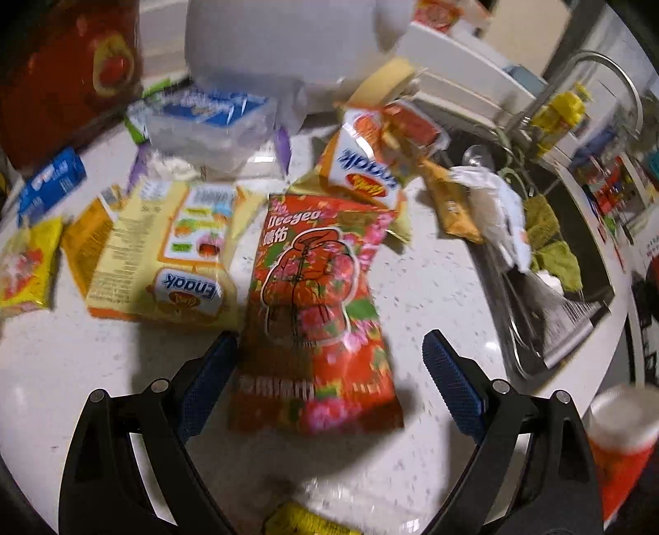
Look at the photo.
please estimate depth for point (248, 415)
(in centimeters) It's roughly 9.3 centimeters from the lens.
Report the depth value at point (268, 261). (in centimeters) It's 12.2 centimeters away.
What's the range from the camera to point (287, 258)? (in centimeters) 11.9 centimeters or so.
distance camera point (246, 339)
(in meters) Maybe 0.108 meters.
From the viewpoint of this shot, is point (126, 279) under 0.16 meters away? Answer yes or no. yes
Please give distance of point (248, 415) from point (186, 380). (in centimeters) Looks like 3.8 centimeters.
